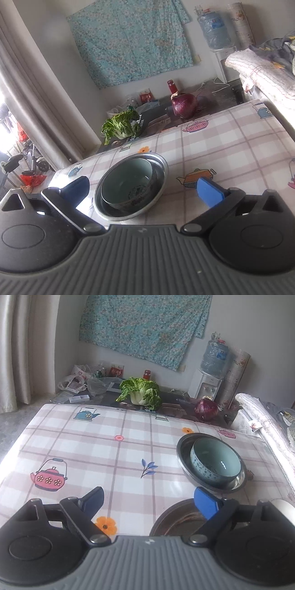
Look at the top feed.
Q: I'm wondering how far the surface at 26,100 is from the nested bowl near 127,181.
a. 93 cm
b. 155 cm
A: b. 155 cm
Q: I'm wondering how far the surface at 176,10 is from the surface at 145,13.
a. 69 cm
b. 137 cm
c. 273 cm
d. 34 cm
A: d. 34 cm
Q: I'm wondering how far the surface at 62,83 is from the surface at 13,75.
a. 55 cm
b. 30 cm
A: a. 55 cm
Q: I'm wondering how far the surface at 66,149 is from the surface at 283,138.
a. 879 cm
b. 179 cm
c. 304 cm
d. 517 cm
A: b. 179 cm
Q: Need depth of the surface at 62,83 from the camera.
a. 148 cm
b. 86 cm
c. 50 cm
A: a. 148 cm
